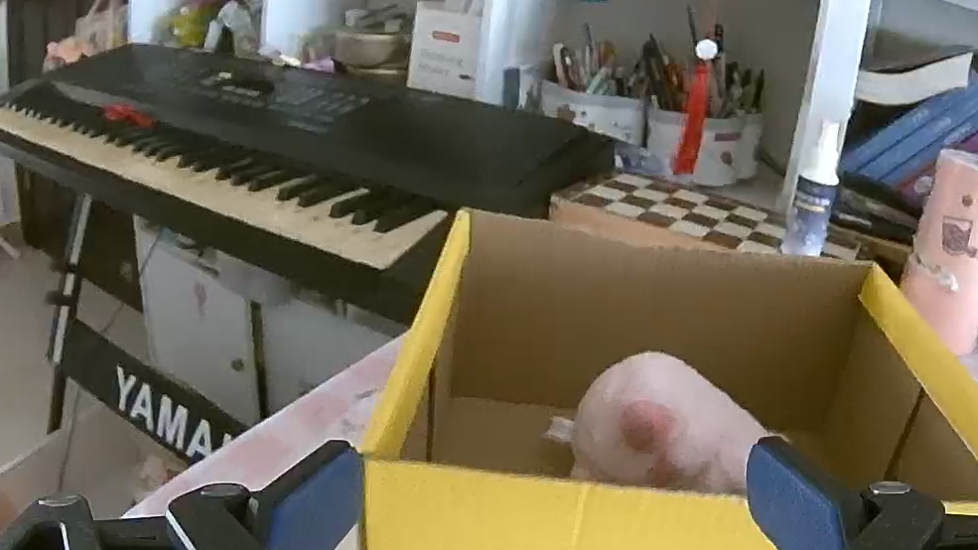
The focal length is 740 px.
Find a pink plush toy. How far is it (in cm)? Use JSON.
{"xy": [650, 422], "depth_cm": 30.8}
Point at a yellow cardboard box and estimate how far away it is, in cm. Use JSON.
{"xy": [485, 548], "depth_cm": 20.6}
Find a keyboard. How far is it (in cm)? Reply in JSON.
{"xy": [331, 181], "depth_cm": 69.7}
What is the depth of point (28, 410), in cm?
133.2
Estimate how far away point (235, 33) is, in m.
1.08
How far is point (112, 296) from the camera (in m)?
1.75
